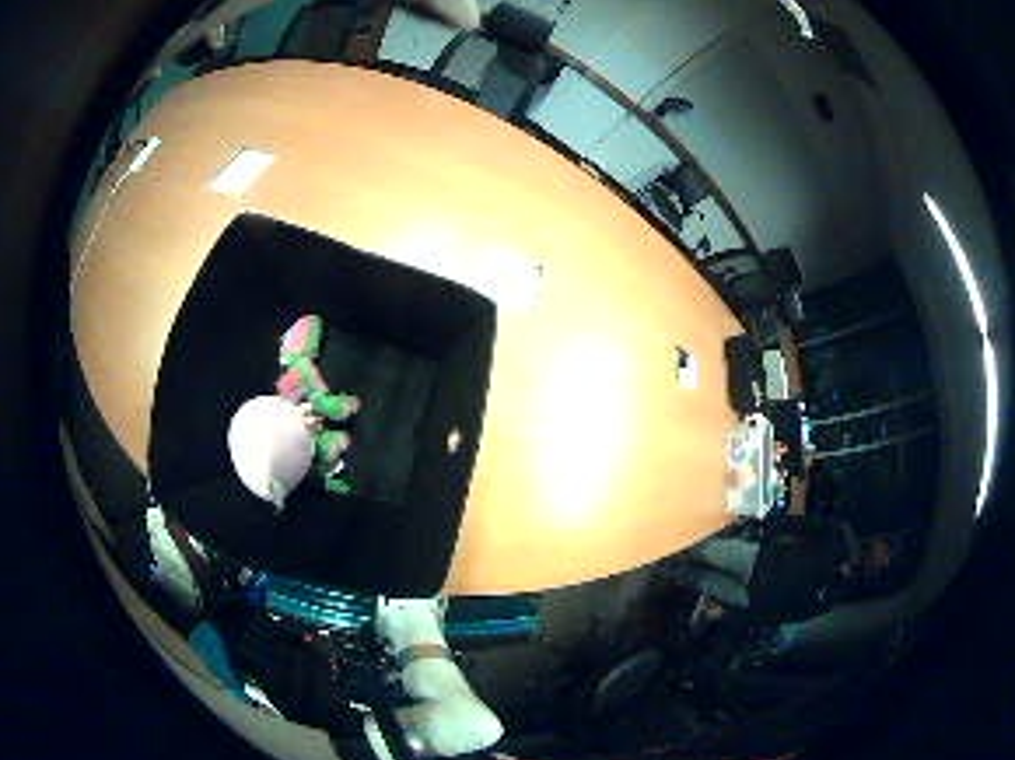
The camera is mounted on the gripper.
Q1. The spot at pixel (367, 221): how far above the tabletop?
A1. It's 0.0 in up.

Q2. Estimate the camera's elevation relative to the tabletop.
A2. The camera is at 19.6 in.

